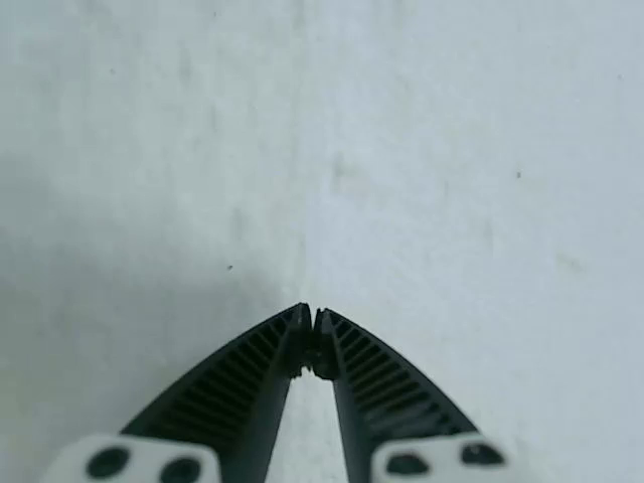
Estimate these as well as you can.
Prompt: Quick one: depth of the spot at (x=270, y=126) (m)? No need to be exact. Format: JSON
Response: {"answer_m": 0.14}

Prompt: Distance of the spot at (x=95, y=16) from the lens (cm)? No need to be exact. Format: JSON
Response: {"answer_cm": 13}

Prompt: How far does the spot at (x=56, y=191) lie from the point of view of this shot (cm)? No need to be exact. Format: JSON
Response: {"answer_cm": 12}

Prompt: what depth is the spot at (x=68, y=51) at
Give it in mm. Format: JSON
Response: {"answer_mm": 124}

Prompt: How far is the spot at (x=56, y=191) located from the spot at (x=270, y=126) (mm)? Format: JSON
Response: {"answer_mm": 63}

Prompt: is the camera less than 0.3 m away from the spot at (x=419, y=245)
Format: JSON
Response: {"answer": true}

